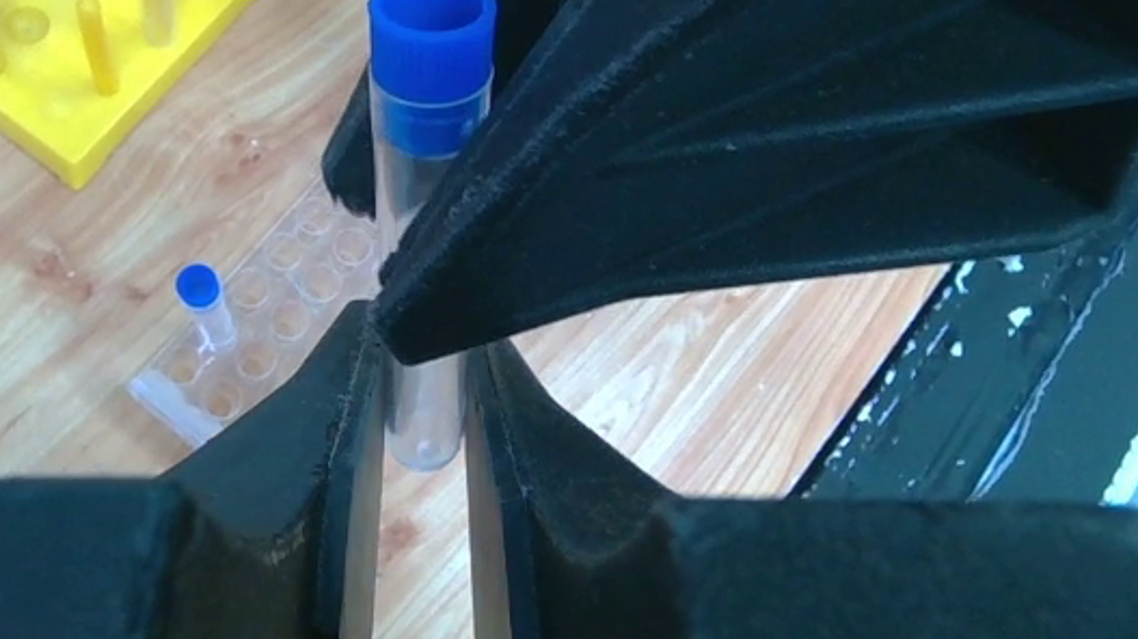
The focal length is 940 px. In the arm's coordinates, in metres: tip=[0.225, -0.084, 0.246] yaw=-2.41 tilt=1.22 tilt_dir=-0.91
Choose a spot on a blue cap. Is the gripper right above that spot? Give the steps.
Blue cap: pixel (415, 134)
Going straight down, the gripper lands at: (426, 334)
Offset right in the picture ≈ -0.012 m
Offset up in the picture ≈ 0.007 m
Picture right, in the arm's axes = (cos(yaw), sin(yaw)) = (cos(-2.41), sin(-2.41)) = (-0.744, -0.668)
Picture up, in the arm's axes = (-sin(yaw), cos(yaw)) = (0.668, -0.744)
Move = offset right × picture right + offset up × picture up = -0.012 × (-0.744, -0.668) + 0.007 × (0.668, -0.744) = (0.014, 0.003) m
Target = tip + move = (0.225, -0.084) + (0.014, 0.003) = (0.239, -0.081) m
Length of the move = √(0.014² + 0.003²) = 0.014 m
Lined up (within 0.02 m)? 0.014 < 0.02, so yes
